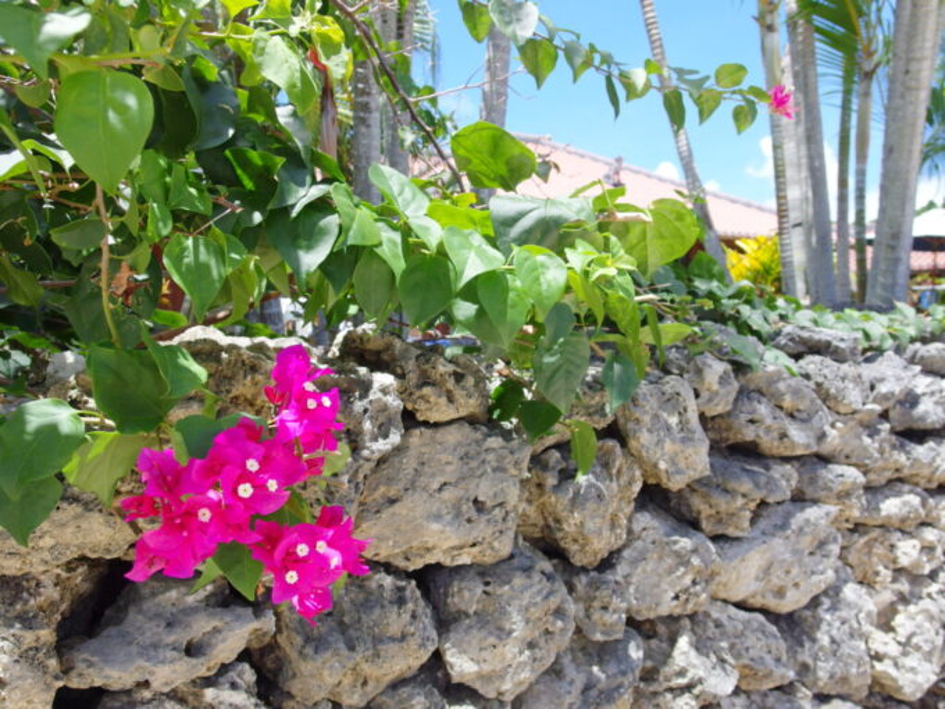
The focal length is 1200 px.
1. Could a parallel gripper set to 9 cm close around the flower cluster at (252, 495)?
no
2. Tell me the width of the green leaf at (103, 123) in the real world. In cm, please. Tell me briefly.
7.0 cm
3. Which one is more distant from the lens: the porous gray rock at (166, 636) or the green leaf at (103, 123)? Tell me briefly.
Probably the porous gray rock.
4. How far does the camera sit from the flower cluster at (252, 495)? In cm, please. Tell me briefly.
93.6 cm, roughly.
